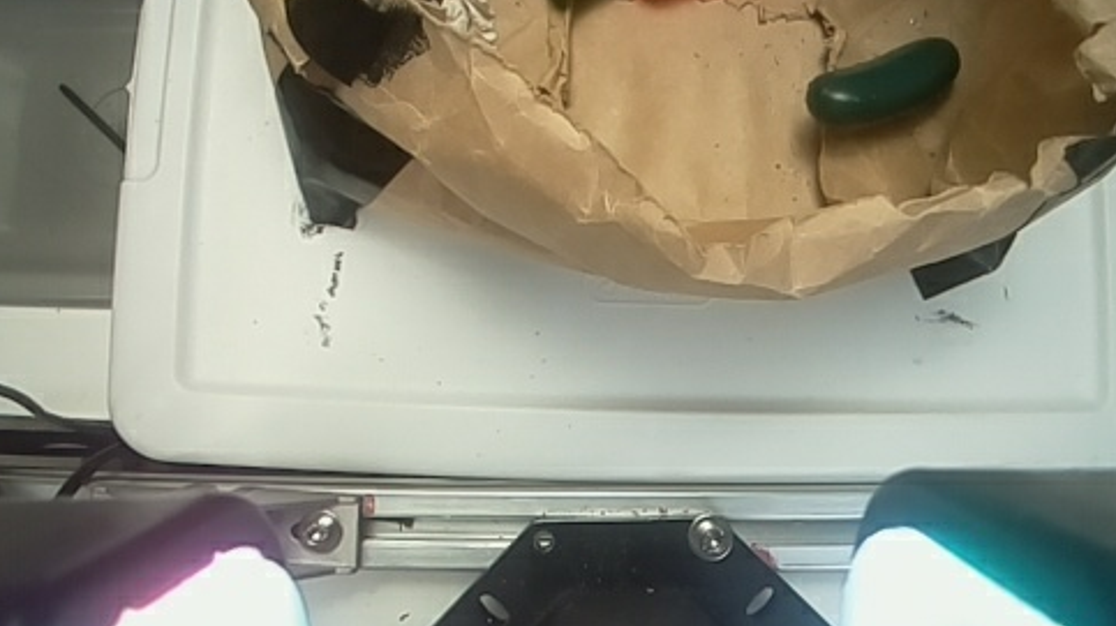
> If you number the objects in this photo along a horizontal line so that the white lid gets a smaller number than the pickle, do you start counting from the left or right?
Left.
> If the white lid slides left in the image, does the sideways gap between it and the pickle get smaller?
No.
